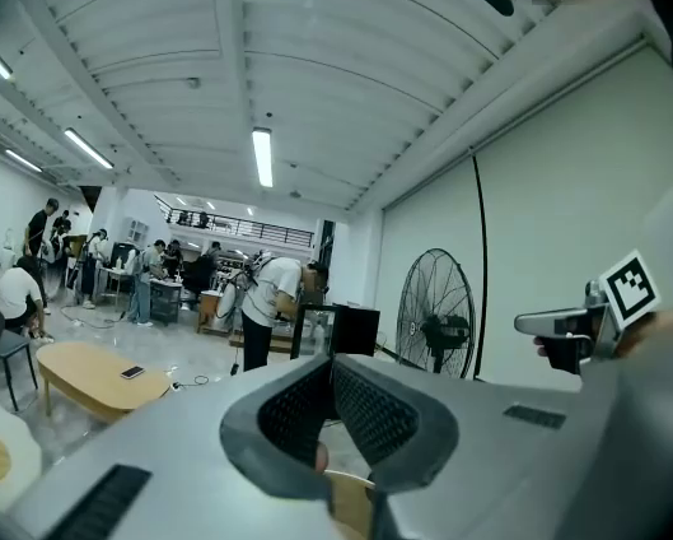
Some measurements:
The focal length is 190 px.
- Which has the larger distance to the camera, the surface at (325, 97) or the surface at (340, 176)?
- My answer is the surface at (340, 176).
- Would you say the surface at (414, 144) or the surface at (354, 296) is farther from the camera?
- The surface at (354, 296), by depth.
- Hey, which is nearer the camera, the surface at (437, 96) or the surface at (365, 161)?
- Looks like the surface at (437, 96).
